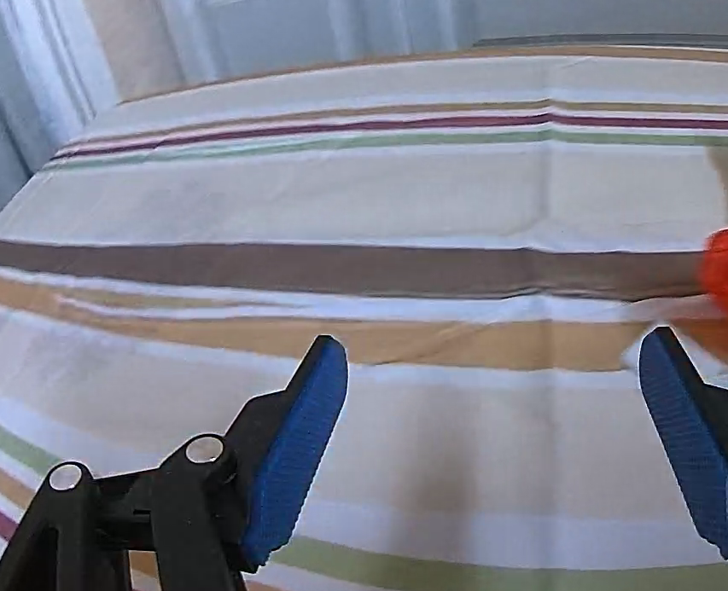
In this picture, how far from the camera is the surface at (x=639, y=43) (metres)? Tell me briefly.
The distance between the lens and the surface at (x=639, y=43) is 0.575 m.
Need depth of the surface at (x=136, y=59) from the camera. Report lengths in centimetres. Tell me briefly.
From the viewpoint of this photo, the surface at (x=136, y=59) is 70.7 cm away.
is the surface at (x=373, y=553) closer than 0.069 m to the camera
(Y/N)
N
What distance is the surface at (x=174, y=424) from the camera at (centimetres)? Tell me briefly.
From the lens, the surface at (x=174, y=424) is about 20.9 cm away.
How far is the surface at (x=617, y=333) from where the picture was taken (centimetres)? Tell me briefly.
Along the camera's viewing axis, the surface at (x=617, y=333) is 18.3 cm out.
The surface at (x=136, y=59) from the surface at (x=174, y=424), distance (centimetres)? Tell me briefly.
The distance from the surface at (x=136, y=59) to the surface at (x=174, y=424) is 70.1 cm.
